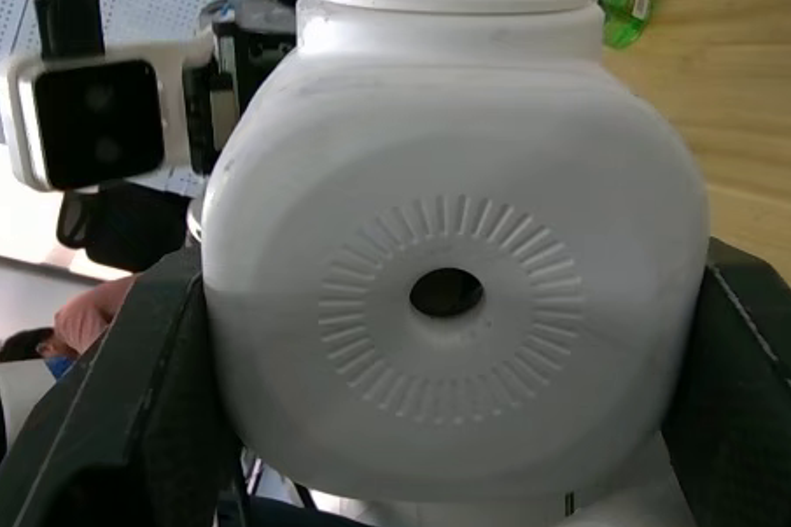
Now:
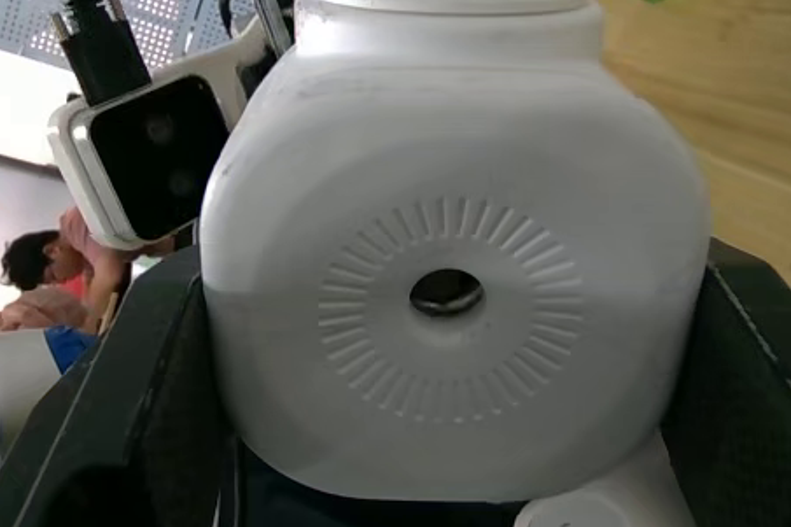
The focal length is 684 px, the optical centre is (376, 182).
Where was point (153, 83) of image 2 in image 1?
moved
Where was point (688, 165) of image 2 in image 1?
on the gripper
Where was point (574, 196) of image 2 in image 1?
moved
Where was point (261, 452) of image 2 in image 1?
on the gripper
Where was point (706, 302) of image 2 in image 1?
on the gripper
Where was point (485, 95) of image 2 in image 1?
moved
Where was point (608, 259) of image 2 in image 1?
moved
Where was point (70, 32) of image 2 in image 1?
moved
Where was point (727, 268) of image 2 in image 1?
on the gripper
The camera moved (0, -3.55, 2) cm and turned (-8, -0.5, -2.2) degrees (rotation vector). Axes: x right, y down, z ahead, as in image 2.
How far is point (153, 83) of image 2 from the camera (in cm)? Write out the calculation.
Match in image 1: it moved, so can't triangulate
Depth ≈ 20.1 cm
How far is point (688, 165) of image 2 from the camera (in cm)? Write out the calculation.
Match in image 1: it moves with the camera, so can't triangulate
Depth ≈ 7.0 cm
